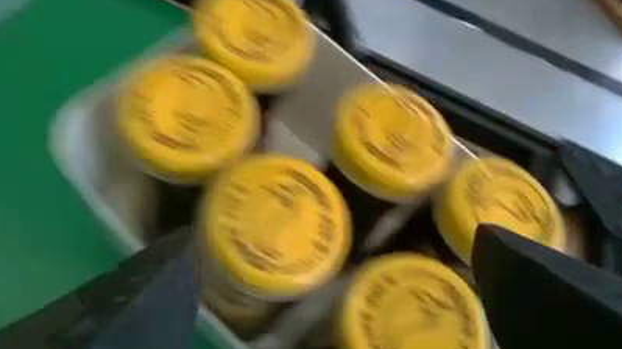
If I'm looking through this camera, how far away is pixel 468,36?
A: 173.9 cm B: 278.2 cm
A
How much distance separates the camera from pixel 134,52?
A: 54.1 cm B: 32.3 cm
B
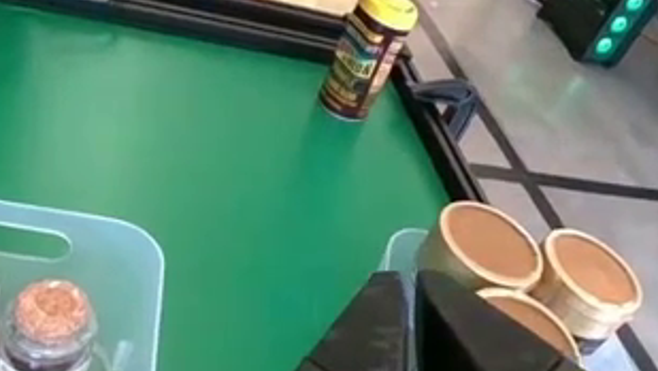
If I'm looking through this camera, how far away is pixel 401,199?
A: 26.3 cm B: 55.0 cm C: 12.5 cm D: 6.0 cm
B
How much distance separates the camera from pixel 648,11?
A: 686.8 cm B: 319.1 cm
B
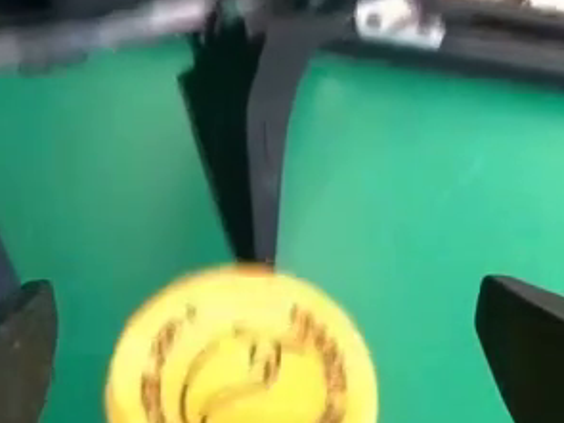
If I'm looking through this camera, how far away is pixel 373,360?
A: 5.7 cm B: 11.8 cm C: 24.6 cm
C
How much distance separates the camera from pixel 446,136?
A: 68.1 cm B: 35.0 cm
B
